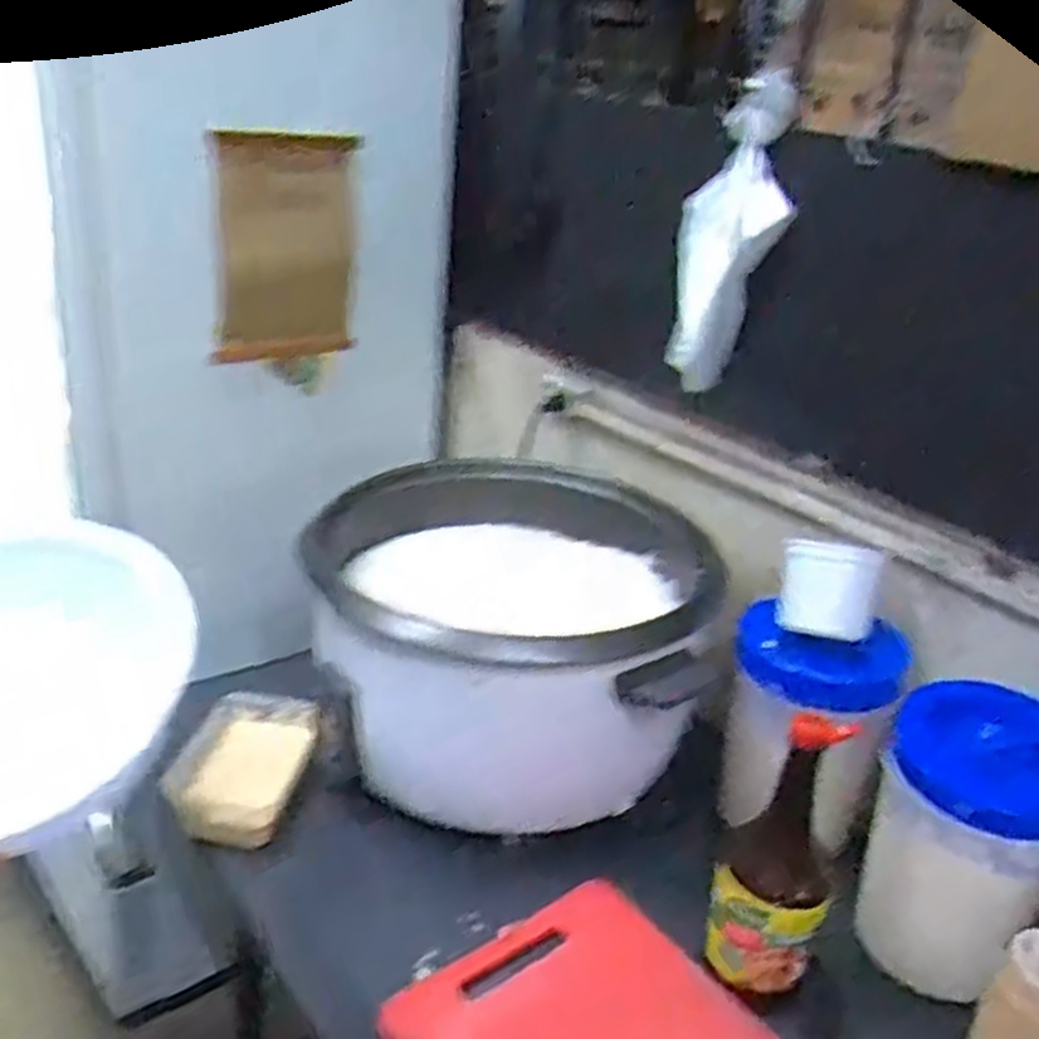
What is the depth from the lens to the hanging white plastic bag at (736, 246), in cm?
115.4
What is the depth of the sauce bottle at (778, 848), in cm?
85.5
